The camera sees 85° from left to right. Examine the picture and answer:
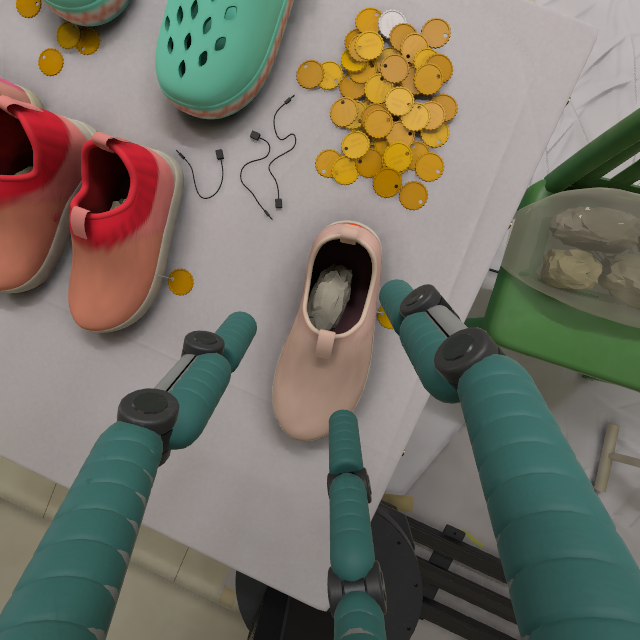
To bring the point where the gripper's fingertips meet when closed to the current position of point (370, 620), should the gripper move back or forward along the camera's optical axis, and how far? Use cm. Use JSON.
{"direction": "back", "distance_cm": 6.2}

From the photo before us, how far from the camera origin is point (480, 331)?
84 mm

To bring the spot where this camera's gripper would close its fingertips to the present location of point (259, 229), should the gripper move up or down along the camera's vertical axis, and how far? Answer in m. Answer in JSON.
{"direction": "up", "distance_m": 0.116}

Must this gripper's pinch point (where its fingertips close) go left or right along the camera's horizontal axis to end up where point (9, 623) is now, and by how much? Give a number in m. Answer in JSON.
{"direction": "left", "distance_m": 0.047}

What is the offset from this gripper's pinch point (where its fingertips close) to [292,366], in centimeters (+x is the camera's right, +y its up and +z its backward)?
(-2.8, -2.3, -15.2)

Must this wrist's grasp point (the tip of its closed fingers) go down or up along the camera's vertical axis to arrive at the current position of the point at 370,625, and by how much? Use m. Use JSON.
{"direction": "down", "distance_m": 0.070}

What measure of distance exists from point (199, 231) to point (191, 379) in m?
0.304

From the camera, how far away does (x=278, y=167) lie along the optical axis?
367 mm

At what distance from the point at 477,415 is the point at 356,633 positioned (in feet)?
0.266

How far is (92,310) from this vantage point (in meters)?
0.348

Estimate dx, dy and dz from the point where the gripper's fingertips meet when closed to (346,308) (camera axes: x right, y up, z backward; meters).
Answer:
(0.024, 0.031, -0.186)

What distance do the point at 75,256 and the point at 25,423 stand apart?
22.3cm

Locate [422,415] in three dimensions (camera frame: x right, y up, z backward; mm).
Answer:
(298, -278, -1014)

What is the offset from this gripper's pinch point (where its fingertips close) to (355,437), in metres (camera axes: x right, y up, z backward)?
(0.014, -0.038, -0.005)

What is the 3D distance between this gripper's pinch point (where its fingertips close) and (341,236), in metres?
0.142

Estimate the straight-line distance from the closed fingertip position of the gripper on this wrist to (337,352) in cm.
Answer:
12.9

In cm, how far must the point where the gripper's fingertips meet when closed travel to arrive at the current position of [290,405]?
17.9

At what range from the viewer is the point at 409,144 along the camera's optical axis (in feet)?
1.153

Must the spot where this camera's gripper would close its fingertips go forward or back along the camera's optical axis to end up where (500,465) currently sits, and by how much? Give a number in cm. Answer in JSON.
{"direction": "back", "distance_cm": 10.9}

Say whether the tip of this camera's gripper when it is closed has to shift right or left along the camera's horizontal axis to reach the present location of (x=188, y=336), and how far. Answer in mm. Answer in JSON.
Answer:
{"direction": "left", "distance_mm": 52}
